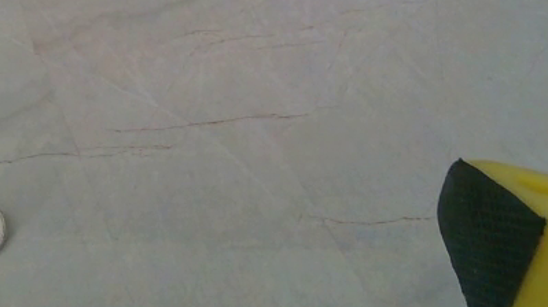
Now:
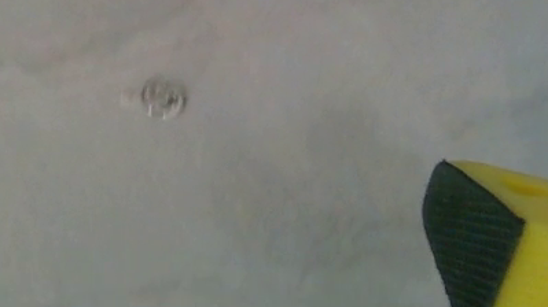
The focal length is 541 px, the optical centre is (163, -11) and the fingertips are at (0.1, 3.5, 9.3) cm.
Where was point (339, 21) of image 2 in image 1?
[237, 141]
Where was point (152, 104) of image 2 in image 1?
out of view
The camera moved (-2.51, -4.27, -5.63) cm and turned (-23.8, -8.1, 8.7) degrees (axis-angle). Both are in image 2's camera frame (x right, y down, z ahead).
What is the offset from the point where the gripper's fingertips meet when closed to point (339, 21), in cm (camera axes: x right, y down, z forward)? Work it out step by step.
Match in image 1: (237, 141)
Lens distortion: small
Without the rotation = (237, 141) rotated by (23.8, 8.1, -8.7) degrees = (320, -105)
Parallax in y = -105 - 21 = -126 px
Pixels from centre = -105 - (-11) = -94 px
Depth = (focal length * move down - pixels from centre * move ahead) / parallax = (541 * (-4.27) - (-94) * (-5.63)) / (-126) = (-2310.07 - 529.22) / (-126) = -2839.29 / (-126) = 22.5 cm
Right of the camera = (x - centre x) * depth / focal length = (339 - 163) * 22.5 / 541 = 7.3 cm
Down from the camera = (y - centre y) * depth / focal length = (21 - (-11)) * 22.5 / 541 = 1.3 cm
From the fingertips = (right, down, depth) - fingertips = (7.3, 1.3, 22.5) - (0.1, 3.5, 9.3) = (7.2, -2.2, 13.2) cm
Between the fingers? no
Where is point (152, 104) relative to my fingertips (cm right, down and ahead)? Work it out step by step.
Match in image 1: out of view, so can't triangulate
Depth by eye: about 24.1 cm
Right of the camera = (x - centre x) * depth / focal length = (152 - 163) * 24.1 / 541 = -0.5 cm
Down from the camera = (y - centre y) * depth / focal length = (104 - (-11)) * 24.1 / 541 = 5.1 cm
From the fingertips = (right, down, depth) - fingertips = (-0.5, 5.1, 24.1) - (0.1, 3.5, 9.3) = (-0.6, 1.6, 14.8) cm
Between the fingers? no
